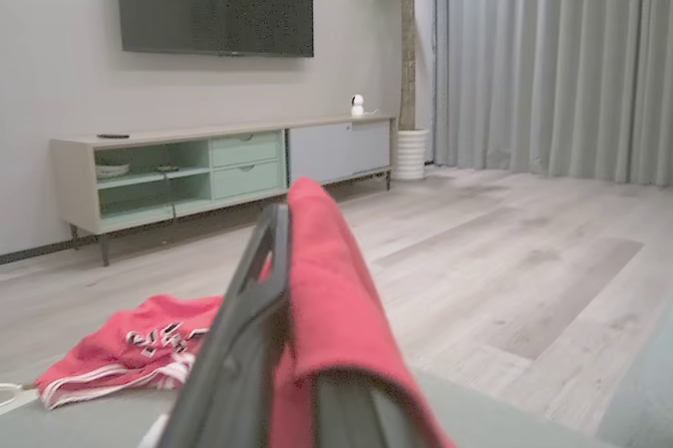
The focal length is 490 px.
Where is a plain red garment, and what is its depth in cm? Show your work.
Pixel: (138, 353)
Endpoints: (123, 311), (136, 386)
Size in pixels = sqrt((136 - 123)^2 + (386 - 311)^2) = 76 px
Actual size ≈ 8.6 cm
Distance = focal length * actual size / size in pixels = 490 * 8.6 / 76 = 55.4 cm
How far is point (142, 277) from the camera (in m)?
1.879
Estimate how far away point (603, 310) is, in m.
1.457
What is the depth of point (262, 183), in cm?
250.9
